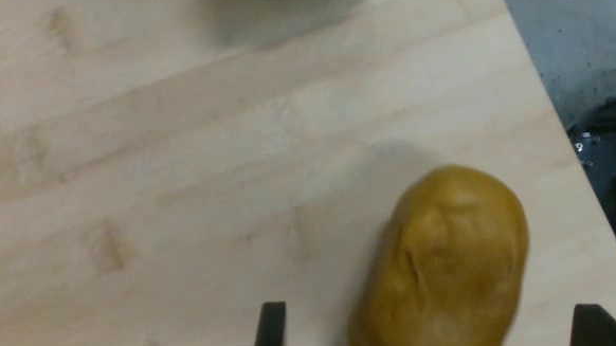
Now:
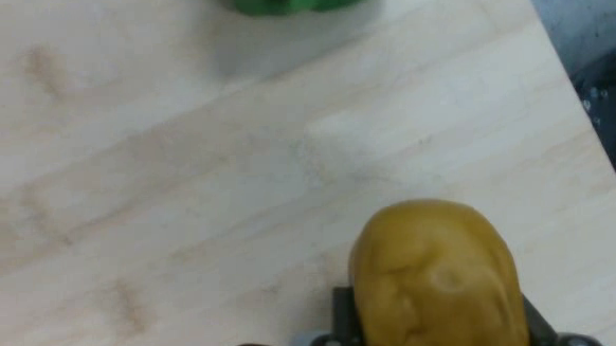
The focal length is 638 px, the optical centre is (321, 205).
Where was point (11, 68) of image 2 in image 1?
[30, 23]
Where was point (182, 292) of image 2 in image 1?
[165, 233]
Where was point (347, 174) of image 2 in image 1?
[326, 137]
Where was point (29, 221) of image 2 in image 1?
[30, 159]
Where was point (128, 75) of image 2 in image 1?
[134, 36]
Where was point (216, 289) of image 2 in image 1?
[196, 233]
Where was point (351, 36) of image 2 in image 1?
[338, 16]
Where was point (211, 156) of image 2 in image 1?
[202, 112]
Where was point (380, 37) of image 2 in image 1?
[364, 18]
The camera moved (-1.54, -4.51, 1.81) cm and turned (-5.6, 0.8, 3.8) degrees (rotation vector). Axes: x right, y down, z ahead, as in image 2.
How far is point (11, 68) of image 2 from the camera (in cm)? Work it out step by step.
Same point in image 1: (30, 23)
Lens distortion: small
With the camera's turn undone = (30, 23) rotated by (5.6, -0.8, -3.8) degrees = (-4, -27)
Shift in y = -27 - 68 = -95 px
Pixels from centre = -27 - 205 = -232 px
Depth = (focal length * move down - pixels from centre * move ahead) / shift = (638 * (-4.51) - (-232) * 1.81) / (-95) = (-2877.38 - (-419.92)) / (-95) = -2457.46 / (-95) = 25.9 cm
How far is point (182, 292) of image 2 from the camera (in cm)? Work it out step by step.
Same point in image 1: (165, 233)
Lens distortion: small
With the camera's turn undone = (165, 233) rotated by (5.6, -0.8, -3.8) degrees = (156, 181)
Shift in y = 181 - 292 = -111 px
Pixels from centre = 181 - 205 = -24 px
Depth = (focal length * move down - pixels from centre * move ahead) / shift = (638 * (-4.51) - (-24) * 1.81) / (-111) = (-2877.38 - (-43.44)) / (-111) = -2833.94 / (-111) = 25.5 cm
